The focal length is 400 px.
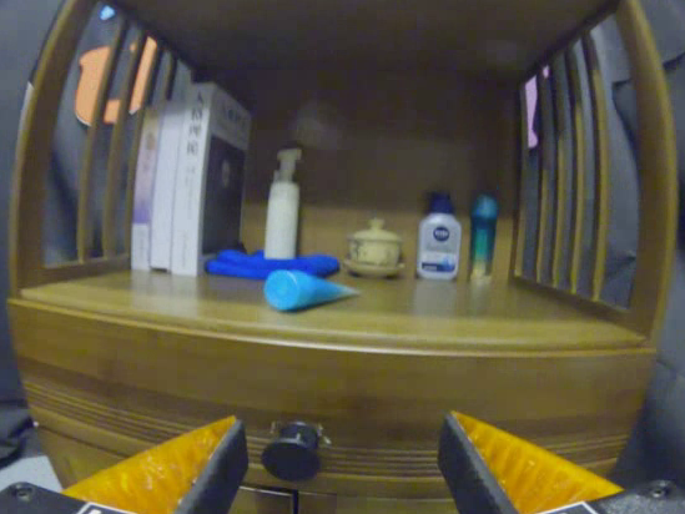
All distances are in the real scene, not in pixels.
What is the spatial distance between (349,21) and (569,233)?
39.1 cm

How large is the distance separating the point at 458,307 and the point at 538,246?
20.1 centimetres

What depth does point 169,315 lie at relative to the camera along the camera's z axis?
259 millimetres

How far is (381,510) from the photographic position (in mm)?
233

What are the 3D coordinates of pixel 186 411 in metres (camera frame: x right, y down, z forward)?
(-0.106, 0.119, 0.239)

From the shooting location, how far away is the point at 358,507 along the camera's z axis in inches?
9.19

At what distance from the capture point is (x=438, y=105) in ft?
1.861

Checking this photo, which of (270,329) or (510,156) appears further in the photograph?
(510,156)

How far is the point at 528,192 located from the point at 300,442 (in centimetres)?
49.1

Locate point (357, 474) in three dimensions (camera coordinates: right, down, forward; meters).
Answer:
(0.010, 0.168, 0.234)

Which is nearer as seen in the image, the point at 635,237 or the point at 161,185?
the point at 161,185

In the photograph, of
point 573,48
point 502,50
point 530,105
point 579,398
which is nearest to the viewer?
point 579,398

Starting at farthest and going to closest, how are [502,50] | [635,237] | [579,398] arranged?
[635,237] → [502,50] → [579,398]

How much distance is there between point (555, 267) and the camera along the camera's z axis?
0.421 meters

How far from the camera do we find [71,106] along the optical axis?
82.0 cm

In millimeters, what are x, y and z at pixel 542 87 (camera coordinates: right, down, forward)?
(271, -267, 453)

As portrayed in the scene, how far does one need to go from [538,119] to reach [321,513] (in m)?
0.562

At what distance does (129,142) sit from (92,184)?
9.6 centimetres

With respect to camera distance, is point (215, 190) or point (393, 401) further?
point (215, 190)

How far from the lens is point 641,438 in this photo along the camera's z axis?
60.9cm

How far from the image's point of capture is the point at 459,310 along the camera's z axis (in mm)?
338

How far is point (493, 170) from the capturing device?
22.41 inches

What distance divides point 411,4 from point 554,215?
32.7 cm
